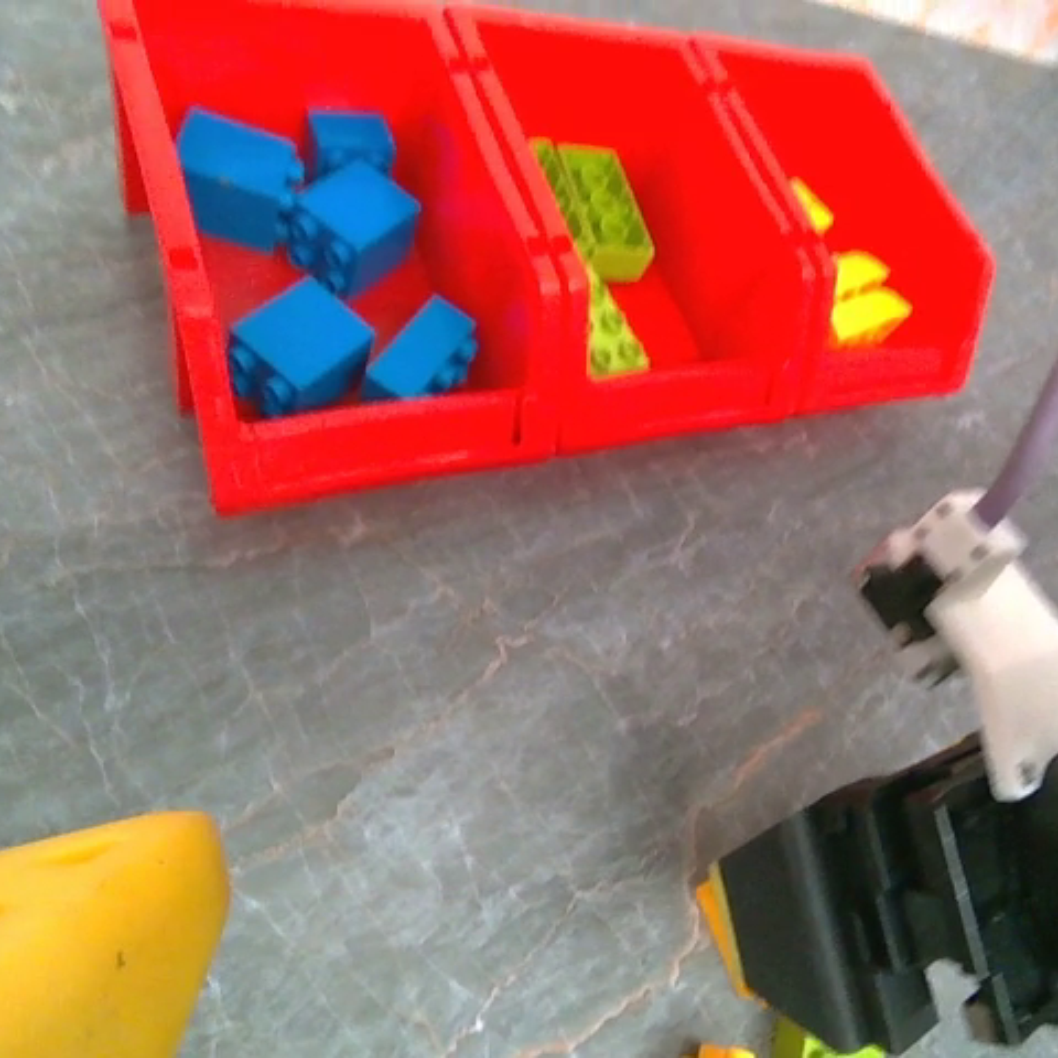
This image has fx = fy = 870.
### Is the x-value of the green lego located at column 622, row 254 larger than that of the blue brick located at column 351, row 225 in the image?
yes

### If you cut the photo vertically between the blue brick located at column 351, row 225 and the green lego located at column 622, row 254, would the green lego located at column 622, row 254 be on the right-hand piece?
yes

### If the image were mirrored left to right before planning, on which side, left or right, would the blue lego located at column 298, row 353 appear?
right

